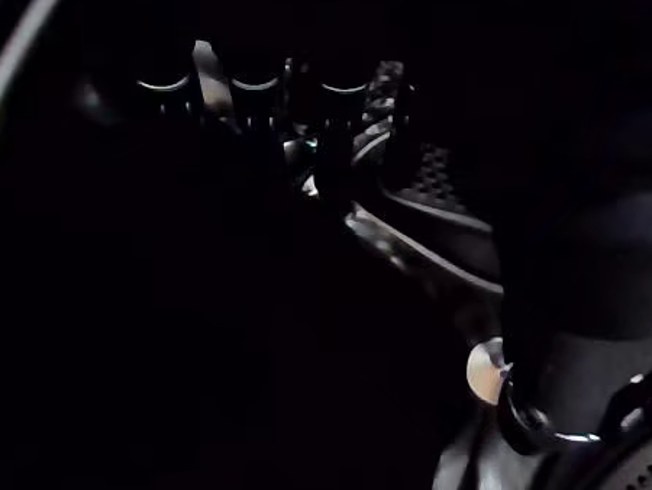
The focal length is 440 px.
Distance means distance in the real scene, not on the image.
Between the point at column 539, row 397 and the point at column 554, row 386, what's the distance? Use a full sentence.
The 3D distance between the point at column 539, row 397 and the point at column 554, row 386 comes to 0.6 centimetres.
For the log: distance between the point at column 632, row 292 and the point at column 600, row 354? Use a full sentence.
distance from the point at column 632, row 292 to the point at column 600, row 354 is roughly 1.9 centimetres
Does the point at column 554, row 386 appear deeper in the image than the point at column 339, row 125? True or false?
False
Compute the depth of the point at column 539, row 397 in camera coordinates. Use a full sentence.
As far as I can tell, the point at column 539, row 397 is 10.4 centimetres from the camera.
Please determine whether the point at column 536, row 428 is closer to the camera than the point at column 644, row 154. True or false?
False
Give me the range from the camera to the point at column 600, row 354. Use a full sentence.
The point at column 600, row 354 has a depth from the camera of 8.8 centimetres.
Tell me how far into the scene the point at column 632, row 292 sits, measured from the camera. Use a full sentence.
From where the picture was taken, the point at column 632, row 292 is about 7.5 centimetres away.
